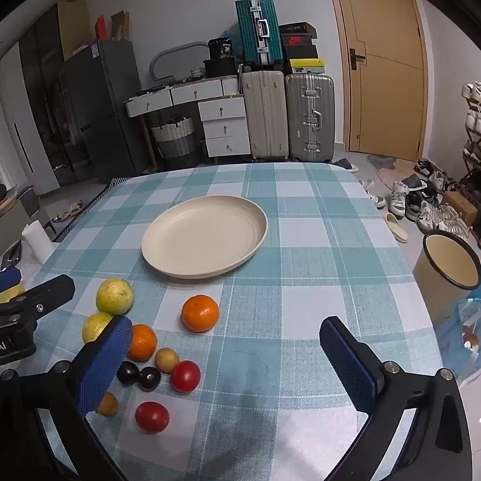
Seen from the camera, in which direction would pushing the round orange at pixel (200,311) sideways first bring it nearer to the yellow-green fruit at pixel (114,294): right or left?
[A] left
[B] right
A
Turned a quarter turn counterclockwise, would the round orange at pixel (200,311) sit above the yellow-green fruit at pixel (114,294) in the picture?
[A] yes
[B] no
A
